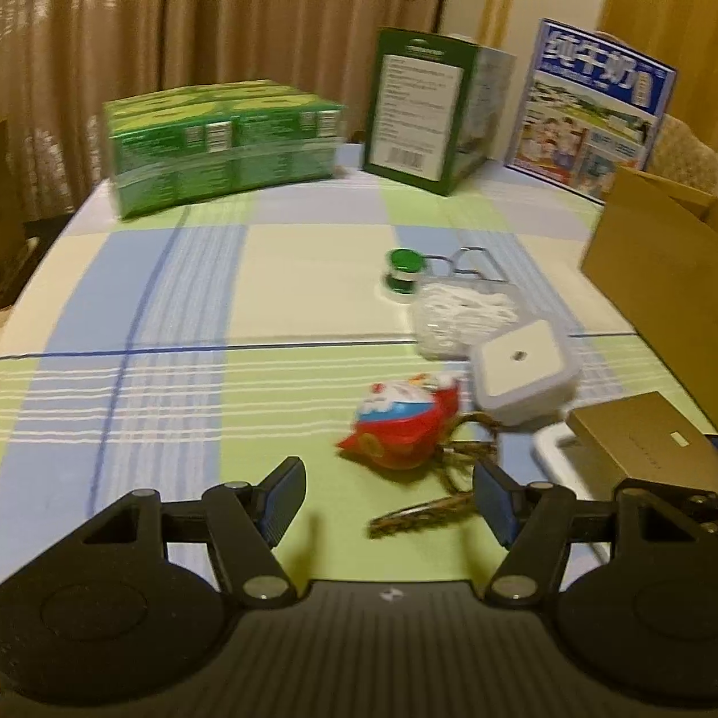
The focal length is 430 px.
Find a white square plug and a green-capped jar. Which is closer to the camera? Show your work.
White square plug: at (522, 365), depth ≈ 24.4 cm
Green-capped jar: at (405, 271), depth ≈ 31.0 cm
Depths: 24.4 < 31.0
Answer: white square plug
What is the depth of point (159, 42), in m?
0.884
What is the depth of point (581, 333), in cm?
34.2
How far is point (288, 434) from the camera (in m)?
0.227
